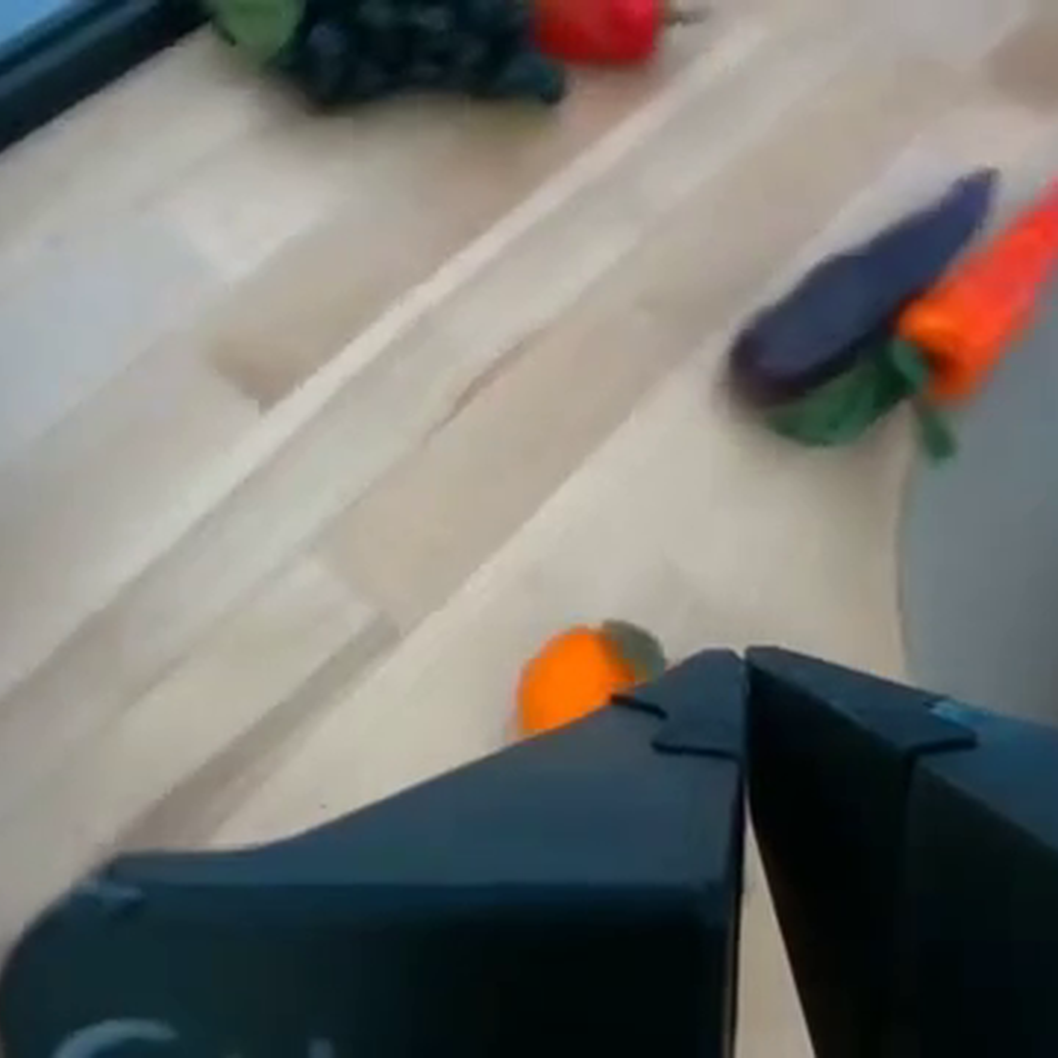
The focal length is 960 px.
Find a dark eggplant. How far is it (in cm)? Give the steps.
Position in the image: (800, 342)
Edge pixels: (841, 253), (894, 316)
Size in the image = √((894 − 841)² + (316 − 253)²) = 82 px
Real size ≈ 3.2 cm
Distance = focal length × real size / size in the image = 960 × 3.2 / 82 = 37.5 cm
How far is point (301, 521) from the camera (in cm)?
32.5
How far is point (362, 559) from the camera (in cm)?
32.4
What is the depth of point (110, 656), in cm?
30.0
